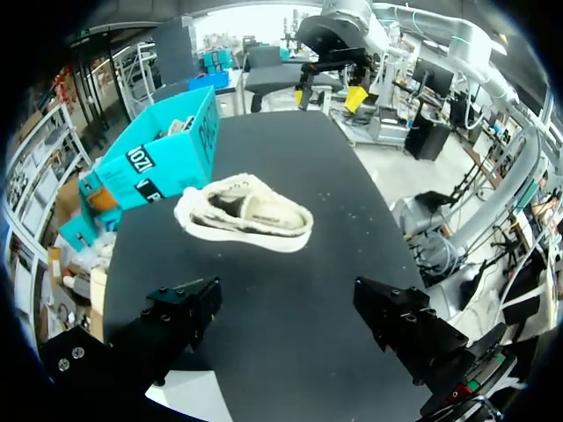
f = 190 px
I'm trying to figure out if point [252, 152] or the teal shoebox @ [164, 149] is closer to the camera. Which? Reply in plain English.

The teal shoebox @ [164, 149] is in front.

Which object has the greater depth, point [263, 325] or point [357, 114]? Reply in plain English.

Point [357, 114] is the farther one.

Give me the direct distance from the teal shoebox @ [164, 149] to point [263, 325]. Reply in plain English.

It's about 0.370 meters.

